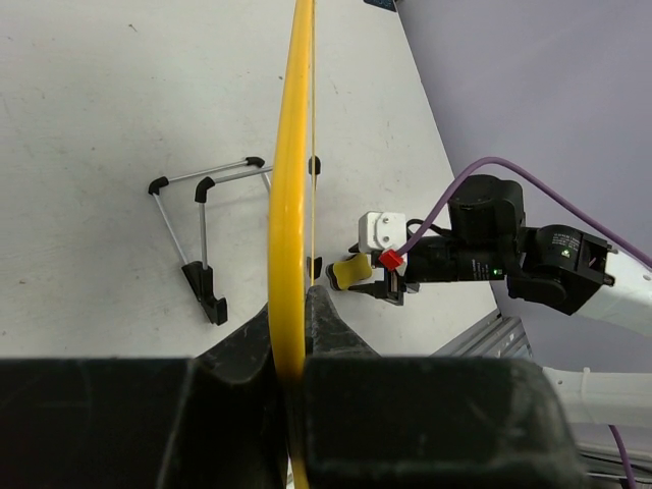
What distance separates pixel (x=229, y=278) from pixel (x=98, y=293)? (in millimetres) About 139 millimetres apart.
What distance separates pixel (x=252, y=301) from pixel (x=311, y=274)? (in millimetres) About 85 millimetres apart.
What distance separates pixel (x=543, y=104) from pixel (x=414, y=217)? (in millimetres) About 325 millimetres apart.
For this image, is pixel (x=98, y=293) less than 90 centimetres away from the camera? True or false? true
